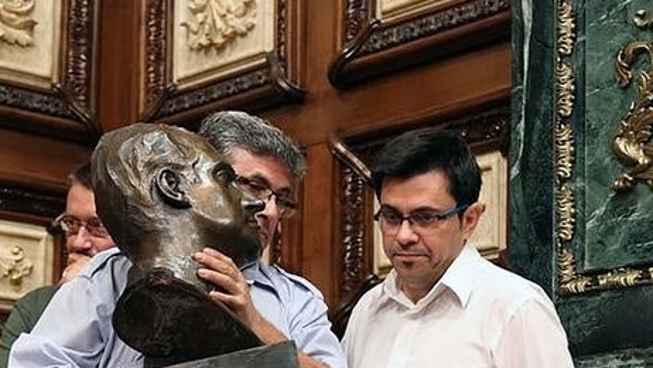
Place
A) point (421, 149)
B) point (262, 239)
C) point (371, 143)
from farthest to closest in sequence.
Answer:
point (371, 143)
point (421, 149)
point (262, 239)

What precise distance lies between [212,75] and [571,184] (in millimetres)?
1762

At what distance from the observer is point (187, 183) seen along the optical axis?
90.2 inches

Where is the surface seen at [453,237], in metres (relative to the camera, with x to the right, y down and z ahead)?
(0.22, 0.09, 2.98)

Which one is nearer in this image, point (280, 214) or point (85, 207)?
point (280, 214)

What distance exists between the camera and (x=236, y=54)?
16.3 ft

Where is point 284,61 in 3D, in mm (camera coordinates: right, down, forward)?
(-118, -346, 4793)

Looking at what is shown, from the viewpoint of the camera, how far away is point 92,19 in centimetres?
528

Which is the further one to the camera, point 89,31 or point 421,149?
point 89,31

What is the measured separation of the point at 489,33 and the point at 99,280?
202 cm

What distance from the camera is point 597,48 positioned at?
138 inches

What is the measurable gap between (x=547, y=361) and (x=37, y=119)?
2708 millimetres

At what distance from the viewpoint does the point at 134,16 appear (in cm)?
527

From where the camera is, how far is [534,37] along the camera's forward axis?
3.63 metres

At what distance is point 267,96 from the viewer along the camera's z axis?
4.81 meters

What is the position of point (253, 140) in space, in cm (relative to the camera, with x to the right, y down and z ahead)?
(-11, -7, 261)

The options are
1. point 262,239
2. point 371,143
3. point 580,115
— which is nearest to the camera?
point 262,239

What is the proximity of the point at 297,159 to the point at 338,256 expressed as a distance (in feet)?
6.04

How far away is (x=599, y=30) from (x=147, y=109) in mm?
1992

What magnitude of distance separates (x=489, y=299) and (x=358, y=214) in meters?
1.63

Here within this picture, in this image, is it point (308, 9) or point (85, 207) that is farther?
point (308, 9)

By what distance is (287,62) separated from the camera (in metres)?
4.78

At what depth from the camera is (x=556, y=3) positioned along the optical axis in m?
3.61
